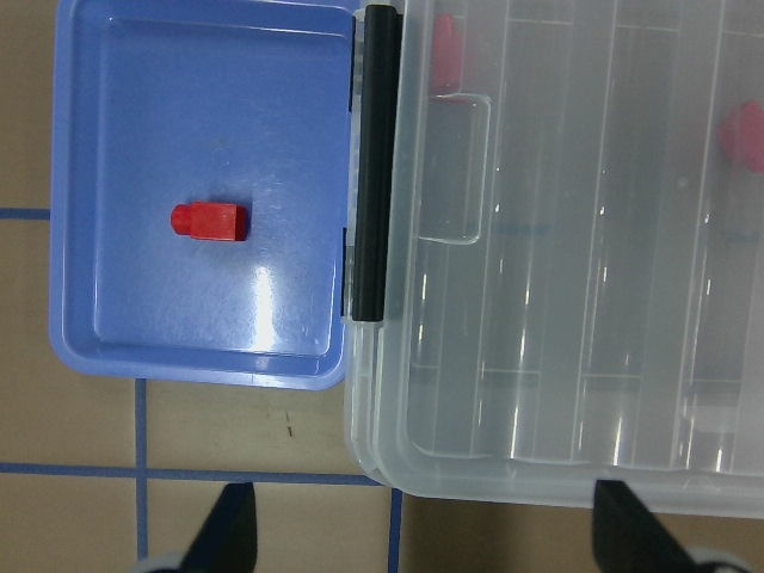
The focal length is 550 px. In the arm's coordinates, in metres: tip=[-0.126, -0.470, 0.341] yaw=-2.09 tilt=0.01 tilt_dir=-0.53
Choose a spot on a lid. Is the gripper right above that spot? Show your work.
Lid: pixel (192, 100)
Where the gripper would land: (405, 357)
Gap right in the image: about -0.179 m
Gap up in the image: about 0.192 m
Image right, in the arm's axes = (cos(yaw), sin(yaw)) = (cos(-2.09), sin(-2.09)) = (-0.496, -0.868)
Image up, in the arm's axes = (-sin(yaw), cos(yaw)) = (0.868, -0.496)
Move = gap right * image right + gap up * image up = -0.179 * (-0.496, -0.868) + 0.192 * (0.868, -0.496) = (0.255, 0.060) m
New position = tip + move = (-0.126, -0.470) + (0.255, 0.060) = (0.129, -0.410) m
Length of the move = sqrt(0.255^2 + 0.060^2) = 0.262 m
Lined up (within 0.02 m)? 0.262 >= 0.02, so no
